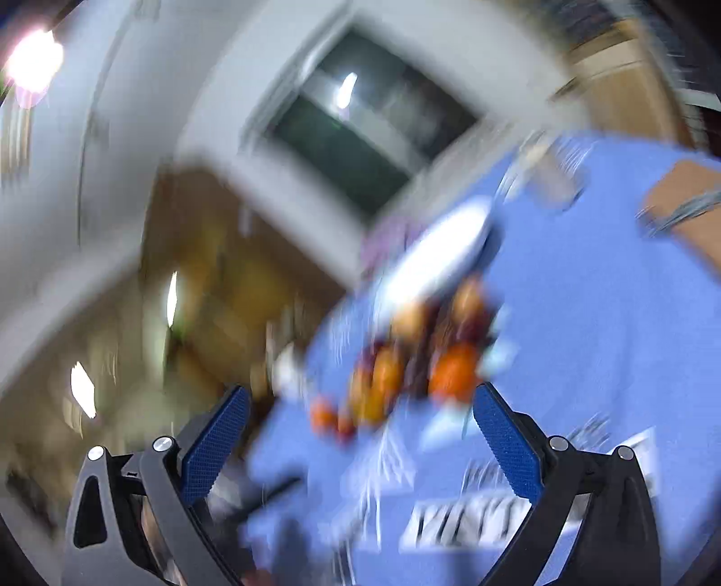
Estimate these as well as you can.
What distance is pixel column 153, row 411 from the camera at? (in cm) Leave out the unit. 253.3
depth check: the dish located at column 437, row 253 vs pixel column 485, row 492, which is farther dish located at column 437, row 253
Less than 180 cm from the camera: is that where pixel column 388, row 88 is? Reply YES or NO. YES
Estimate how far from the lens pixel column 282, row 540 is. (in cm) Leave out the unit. 21.7
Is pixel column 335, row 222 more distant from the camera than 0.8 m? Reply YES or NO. YES
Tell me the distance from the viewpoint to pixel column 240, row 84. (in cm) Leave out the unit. 121.7
